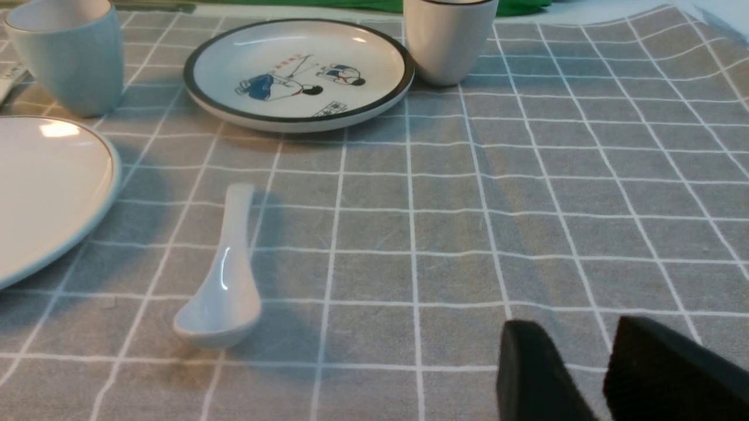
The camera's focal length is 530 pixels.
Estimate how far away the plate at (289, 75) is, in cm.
43.3
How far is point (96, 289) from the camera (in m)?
0.29
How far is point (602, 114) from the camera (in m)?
0.45
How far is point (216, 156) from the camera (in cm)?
38.9
